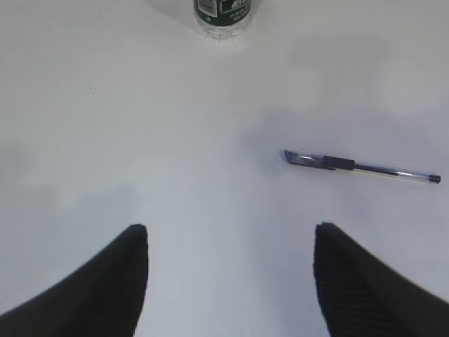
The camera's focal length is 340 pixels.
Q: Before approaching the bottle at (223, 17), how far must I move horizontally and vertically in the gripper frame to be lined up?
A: left 0.5 centimeters, up 7.8 centimeters
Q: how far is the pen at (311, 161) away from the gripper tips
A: approx. 23.5 centimeters
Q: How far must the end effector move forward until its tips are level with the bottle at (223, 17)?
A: approx. 26.6 centimeters
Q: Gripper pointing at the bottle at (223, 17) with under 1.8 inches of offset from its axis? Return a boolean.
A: false
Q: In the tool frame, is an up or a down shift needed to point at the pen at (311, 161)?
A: down
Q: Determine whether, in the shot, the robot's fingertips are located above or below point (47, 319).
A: above
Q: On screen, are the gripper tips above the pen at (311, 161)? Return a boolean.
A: false
